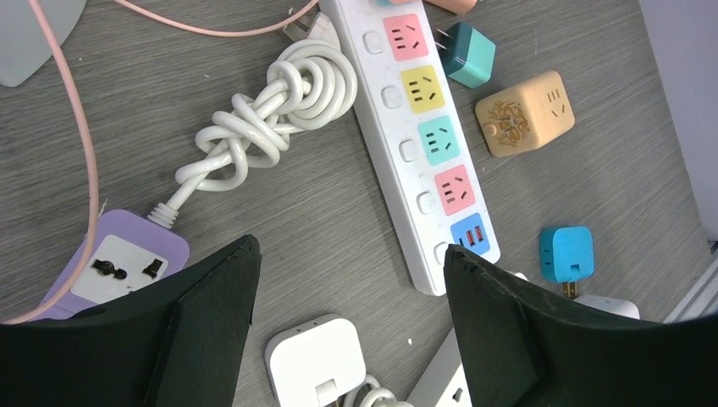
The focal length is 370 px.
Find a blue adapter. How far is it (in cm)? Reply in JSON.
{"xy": [566, 253], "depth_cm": 37.2}
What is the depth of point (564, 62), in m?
0.417
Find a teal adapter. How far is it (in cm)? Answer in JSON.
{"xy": [466, 52], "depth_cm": 31.4}
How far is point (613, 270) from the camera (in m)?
0.434
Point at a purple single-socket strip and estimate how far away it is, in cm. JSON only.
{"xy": [127, 268], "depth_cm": 19.3}
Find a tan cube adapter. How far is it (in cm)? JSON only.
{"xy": [524, 113], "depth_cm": 30.5}
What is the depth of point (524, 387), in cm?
7.8
